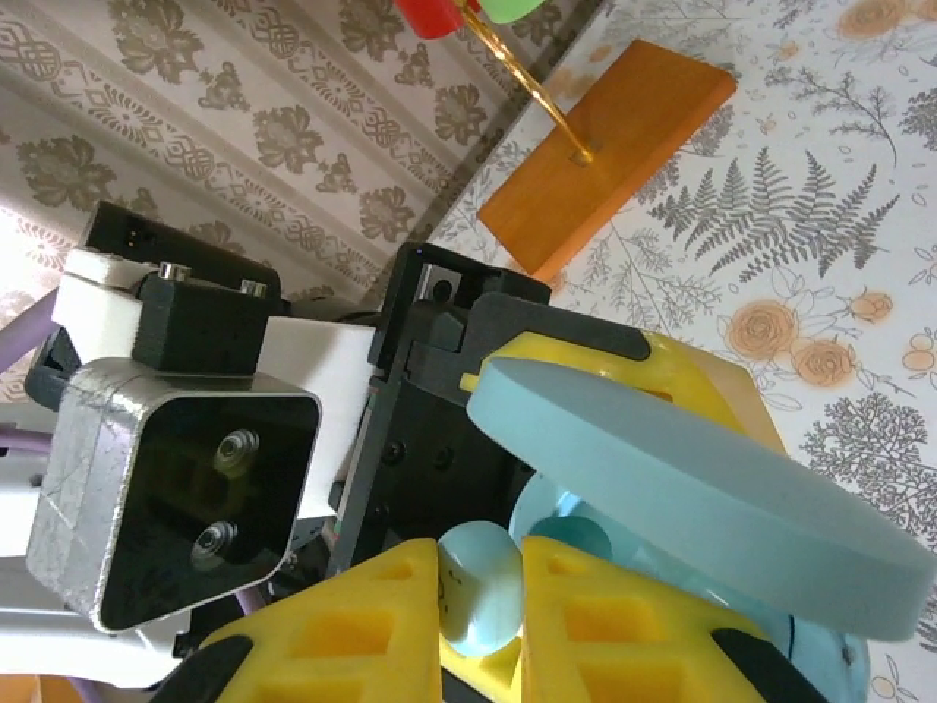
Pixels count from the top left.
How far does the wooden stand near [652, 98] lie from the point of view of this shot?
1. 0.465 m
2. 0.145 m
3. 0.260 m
1
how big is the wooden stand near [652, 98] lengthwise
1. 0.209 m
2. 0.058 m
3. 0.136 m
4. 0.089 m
1
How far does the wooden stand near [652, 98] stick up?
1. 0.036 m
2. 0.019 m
2
